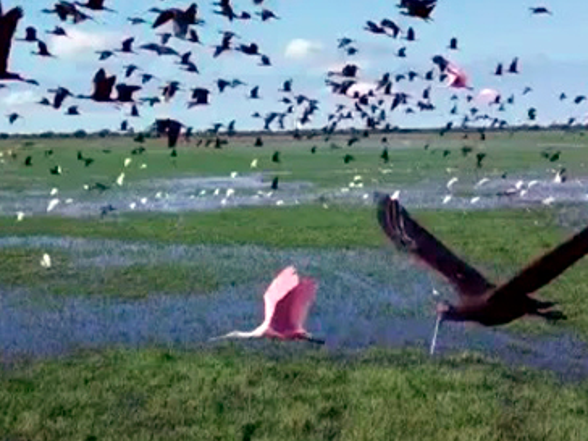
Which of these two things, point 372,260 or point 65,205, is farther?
point 65,205

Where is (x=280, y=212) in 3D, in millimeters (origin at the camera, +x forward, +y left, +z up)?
(40139, 531, 299)

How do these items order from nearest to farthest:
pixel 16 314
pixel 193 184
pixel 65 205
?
1. pixel 16 314
2. pixel 65 205
3. pixel 193 184

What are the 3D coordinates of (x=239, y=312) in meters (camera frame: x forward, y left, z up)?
(20.95, 1.07, -1.81)

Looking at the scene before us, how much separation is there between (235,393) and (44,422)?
110 inches

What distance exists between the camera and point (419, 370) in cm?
1607

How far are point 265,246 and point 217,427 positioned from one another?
1790cm

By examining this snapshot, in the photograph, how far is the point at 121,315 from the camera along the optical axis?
20384 millimetres

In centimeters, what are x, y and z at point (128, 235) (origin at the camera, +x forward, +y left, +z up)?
(3280, 514, -45)

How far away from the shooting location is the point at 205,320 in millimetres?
20089

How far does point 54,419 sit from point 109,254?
1542 cm

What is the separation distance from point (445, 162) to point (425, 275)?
5416cm

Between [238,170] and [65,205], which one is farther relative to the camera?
[238,170]

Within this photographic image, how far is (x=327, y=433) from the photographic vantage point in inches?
517

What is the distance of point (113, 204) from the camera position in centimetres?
4411

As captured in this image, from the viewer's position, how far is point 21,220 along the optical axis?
36601mm

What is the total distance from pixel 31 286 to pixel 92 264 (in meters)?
3.62

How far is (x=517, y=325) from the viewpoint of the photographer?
19.4m

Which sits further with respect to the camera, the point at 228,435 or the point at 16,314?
the point at 16,314

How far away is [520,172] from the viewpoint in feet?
219

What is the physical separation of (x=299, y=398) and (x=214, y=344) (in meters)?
3.51

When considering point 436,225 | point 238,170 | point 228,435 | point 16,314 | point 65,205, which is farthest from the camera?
point 238,170

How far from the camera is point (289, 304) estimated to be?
5160 mm
